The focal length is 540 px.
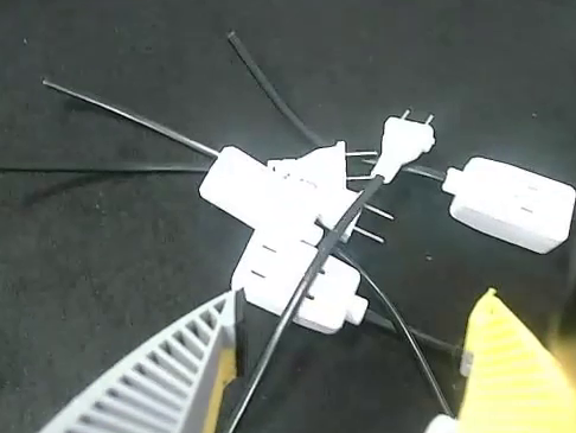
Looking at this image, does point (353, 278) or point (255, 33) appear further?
point (255, 33)

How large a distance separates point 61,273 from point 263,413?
0.346ft

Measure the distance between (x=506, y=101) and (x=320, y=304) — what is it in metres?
0.158

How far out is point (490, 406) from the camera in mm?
87

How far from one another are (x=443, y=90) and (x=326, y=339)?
14.9cm

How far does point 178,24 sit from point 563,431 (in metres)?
0.271

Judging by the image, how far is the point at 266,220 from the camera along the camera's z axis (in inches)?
9.18

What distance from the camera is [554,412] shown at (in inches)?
3.34

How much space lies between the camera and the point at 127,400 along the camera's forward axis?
90 mm

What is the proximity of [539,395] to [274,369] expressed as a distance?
14.9 centimetres

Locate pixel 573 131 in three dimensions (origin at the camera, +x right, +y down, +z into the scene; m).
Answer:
(0.149, -0.045, 0.289)

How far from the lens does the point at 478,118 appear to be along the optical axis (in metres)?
0.286

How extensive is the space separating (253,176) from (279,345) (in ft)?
0.244

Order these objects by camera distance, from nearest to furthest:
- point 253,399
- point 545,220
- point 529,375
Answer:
point 529,375
point 253,399
point 545,220

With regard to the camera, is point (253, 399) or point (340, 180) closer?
point (253, 399)

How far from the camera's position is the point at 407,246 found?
0.831 feet

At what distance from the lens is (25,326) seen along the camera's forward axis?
223mm

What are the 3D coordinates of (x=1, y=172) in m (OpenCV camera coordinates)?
(-0.134, -0.020, 0.249)

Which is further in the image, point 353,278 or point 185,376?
point 353,278

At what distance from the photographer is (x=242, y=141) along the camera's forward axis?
0.876 feet

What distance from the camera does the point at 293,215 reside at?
0.240 metres

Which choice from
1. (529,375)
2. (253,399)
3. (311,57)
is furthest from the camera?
(311,57)

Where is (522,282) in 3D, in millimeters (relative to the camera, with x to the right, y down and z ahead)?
(107, 30, 252)
